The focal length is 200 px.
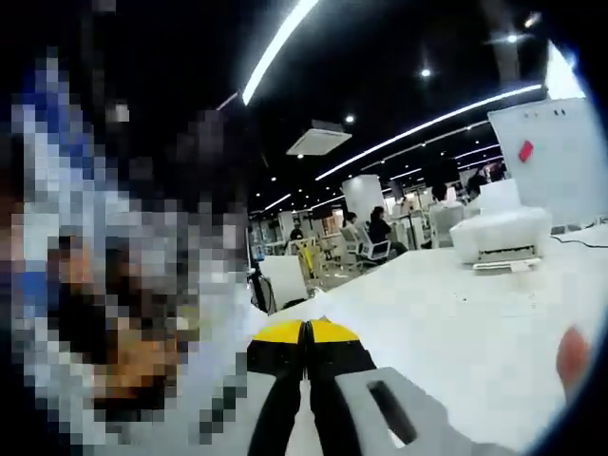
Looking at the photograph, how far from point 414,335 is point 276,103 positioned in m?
3.11

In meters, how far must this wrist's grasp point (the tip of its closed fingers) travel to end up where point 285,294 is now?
2.09

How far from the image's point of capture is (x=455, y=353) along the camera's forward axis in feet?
0.69

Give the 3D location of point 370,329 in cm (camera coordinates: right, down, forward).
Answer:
(15.2, 22.7, 40.2)

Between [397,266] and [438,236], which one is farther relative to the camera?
[438,236]

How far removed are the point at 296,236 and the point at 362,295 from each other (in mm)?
2399

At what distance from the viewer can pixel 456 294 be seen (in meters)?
0.40

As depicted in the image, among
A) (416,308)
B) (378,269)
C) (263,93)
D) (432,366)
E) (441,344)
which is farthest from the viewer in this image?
(263,93)

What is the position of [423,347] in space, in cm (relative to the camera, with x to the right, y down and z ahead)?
(21.5, 21.2, 27.0)

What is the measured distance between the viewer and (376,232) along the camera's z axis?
3227mm

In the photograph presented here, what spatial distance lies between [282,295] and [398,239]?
2.39 meters

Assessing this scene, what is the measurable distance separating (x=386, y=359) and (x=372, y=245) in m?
2.93

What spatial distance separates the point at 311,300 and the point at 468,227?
2.062 feet

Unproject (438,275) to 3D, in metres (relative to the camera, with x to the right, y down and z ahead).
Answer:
(0.472, 0.157, 0.580)

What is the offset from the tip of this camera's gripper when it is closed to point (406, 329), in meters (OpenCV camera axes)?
(0.206, 0.156, 0.224)

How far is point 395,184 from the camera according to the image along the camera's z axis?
355.6cm

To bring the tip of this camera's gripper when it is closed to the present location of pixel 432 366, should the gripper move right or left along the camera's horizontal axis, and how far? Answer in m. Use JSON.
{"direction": "right", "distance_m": 0.191}

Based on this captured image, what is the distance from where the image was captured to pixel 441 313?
34.9 centimetres

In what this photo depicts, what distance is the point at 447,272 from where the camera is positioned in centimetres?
56.8

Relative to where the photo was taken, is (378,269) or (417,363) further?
(378,269)

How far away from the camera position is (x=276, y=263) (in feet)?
6.99

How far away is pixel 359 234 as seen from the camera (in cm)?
362.0

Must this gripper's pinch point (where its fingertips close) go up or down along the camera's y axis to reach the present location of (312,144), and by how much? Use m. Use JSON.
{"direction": "up", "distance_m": 1.659}

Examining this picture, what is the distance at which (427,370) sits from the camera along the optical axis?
8.25 inches

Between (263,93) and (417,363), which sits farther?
(263,93)

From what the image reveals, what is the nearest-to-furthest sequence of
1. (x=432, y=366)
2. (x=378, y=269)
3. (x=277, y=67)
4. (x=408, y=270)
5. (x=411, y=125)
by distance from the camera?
(x=432, y=366), (x=408, y=270), (x=378, y=269), (x=277, y=67), (x=411, y=125)

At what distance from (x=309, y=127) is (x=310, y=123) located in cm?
12.3
